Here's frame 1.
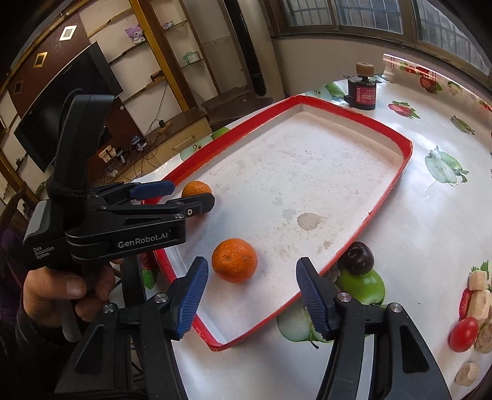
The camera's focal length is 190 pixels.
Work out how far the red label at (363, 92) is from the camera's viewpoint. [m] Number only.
0.243

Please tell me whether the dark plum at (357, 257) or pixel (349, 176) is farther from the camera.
pixel (349, 176)

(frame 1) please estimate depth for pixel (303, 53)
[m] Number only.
1.242

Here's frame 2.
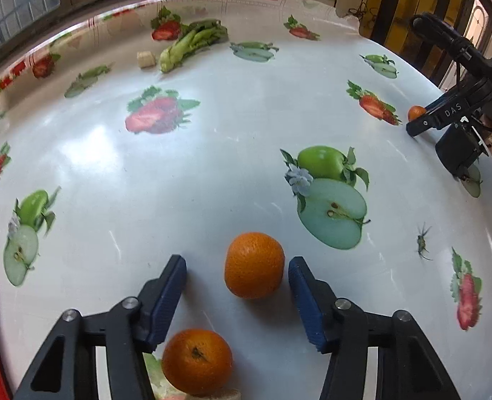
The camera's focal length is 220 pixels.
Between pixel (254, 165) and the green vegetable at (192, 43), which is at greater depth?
green vegetable at (192, 43)

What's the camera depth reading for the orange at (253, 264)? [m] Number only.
0.095

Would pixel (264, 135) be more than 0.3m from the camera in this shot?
Nope

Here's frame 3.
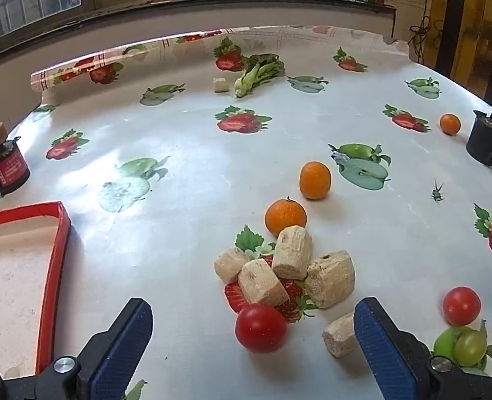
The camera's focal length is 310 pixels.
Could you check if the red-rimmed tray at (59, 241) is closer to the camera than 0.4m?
Yep

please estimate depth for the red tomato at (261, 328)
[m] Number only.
0.171

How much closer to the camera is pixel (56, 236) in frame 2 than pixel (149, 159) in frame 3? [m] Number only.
0.234

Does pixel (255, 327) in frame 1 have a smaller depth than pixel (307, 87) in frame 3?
Yep

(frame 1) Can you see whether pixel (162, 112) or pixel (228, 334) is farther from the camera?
pixel (162, 112)

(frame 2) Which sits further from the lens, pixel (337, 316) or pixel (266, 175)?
pixel (266, 175)

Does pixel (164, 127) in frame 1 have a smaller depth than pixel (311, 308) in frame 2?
Nope

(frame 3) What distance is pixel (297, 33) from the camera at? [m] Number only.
0.588

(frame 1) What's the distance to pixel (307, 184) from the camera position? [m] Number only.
0.195

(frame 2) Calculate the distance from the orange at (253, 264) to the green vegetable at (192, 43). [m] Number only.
0.304

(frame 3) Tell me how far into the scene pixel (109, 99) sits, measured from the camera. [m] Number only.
0.519

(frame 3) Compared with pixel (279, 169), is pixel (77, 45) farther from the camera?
Yep

